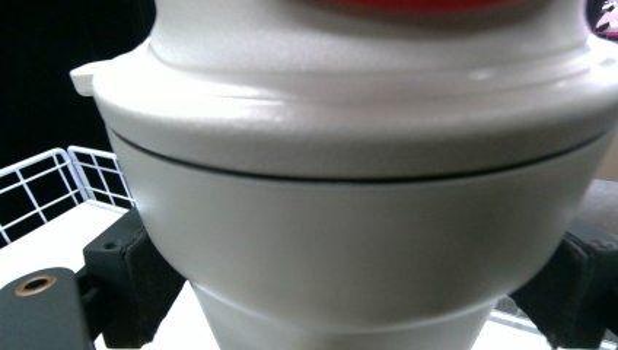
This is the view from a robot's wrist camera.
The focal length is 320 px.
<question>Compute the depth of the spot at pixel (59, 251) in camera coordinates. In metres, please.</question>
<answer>0.225 metres.</answer>
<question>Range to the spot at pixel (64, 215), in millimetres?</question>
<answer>266 millimetres.</answer>
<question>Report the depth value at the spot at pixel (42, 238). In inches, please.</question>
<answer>9.4 inches.</answer>
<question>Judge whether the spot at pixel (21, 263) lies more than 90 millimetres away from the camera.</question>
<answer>Yes.</answer>
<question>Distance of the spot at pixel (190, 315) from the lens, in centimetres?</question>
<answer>17.4 centimetres.</answer>
